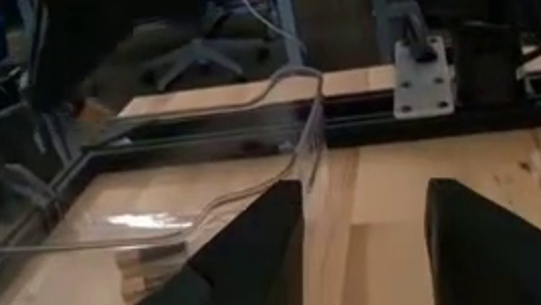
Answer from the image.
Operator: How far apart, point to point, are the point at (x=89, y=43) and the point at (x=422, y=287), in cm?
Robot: 23.1cm
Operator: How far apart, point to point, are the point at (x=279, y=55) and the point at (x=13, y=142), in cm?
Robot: 277.6cm
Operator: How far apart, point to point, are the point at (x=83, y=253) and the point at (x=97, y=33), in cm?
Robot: 23.5cm
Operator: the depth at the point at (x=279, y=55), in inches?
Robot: 127.6in
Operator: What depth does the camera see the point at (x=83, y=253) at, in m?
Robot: 0.499m
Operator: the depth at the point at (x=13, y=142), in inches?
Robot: 20.3in
